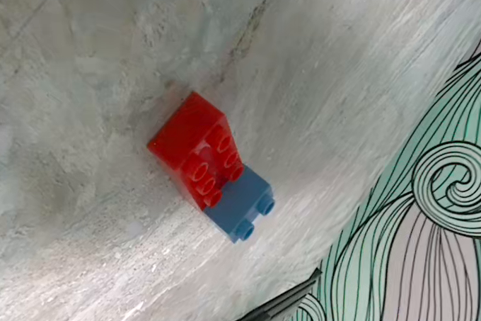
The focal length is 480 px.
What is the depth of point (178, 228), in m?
0.282
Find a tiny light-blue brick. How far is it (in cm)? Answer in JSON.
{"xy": [247, 195], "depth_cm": 23.4}
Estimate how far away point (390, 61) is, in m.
0.392
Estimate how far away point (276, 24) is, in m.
0.228
